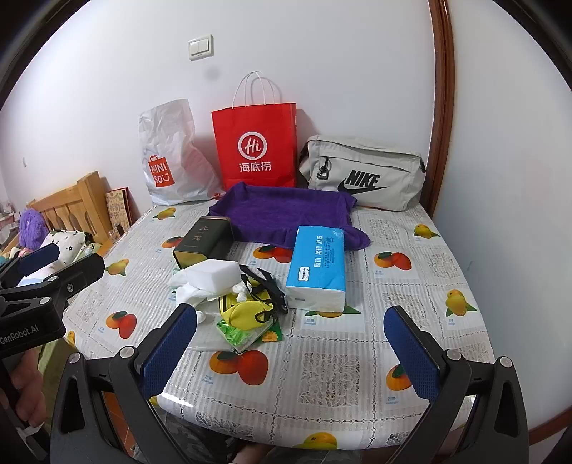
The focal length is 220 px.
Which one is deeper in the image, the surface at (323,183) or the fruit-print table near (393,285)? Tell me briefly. It's the surface at (323,183).
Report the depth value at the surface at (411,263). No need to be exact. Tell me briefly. It's about 41 centimeters away.
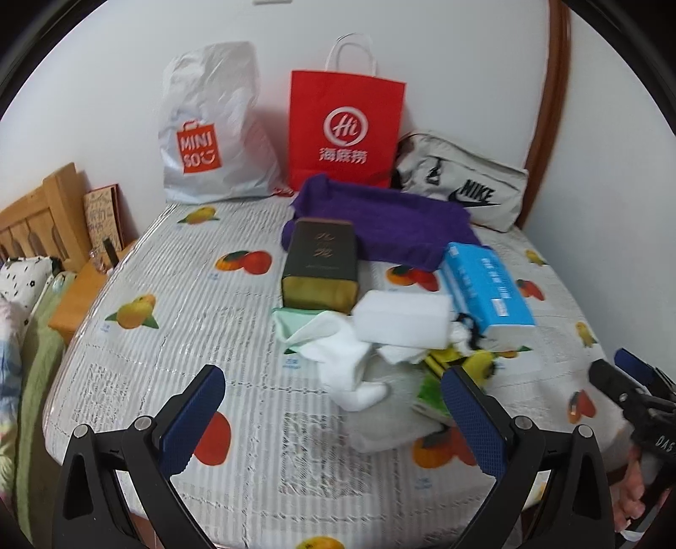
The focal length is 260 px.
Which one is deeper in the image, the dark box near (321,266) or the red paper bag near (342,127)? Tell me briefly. It's the red paper bag.
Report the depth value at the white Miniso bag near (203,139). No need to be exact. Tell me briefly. It's about 35 centimeters away.
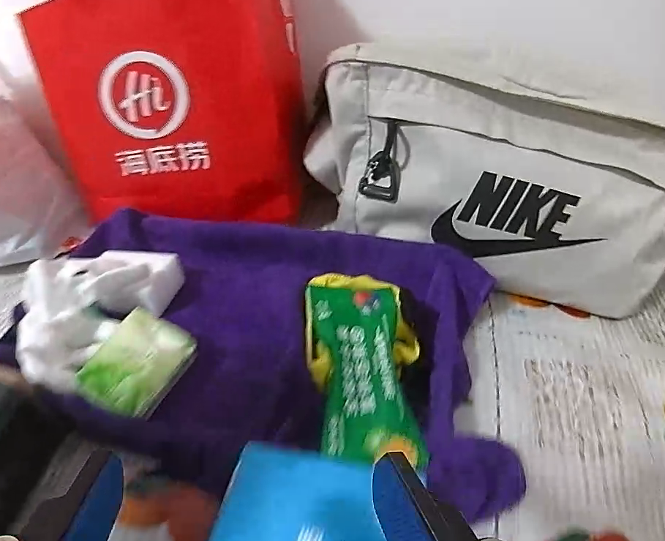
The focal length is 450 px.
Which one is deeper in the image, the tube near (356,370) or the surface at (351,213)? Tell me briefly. It's the surface at (351,213).
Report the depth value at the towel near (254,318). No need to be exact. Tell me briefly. It's about 34 centimeters away.
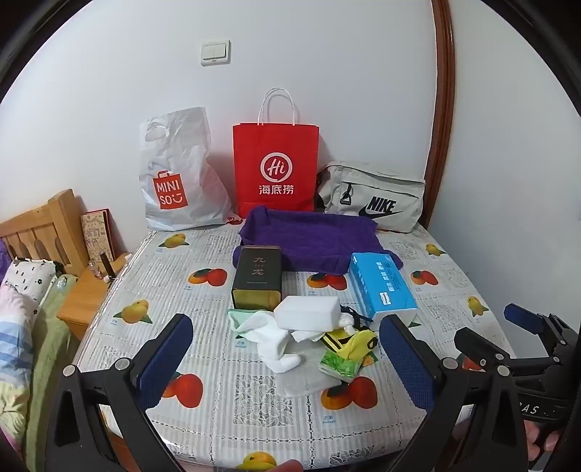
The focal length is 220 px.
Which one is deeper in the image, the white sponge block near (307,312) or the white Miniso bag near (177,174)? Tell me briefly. It's the white Miniso bag.
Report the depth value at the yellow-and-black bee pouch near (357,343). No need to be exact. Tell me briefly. It's about 27 centimeters away.
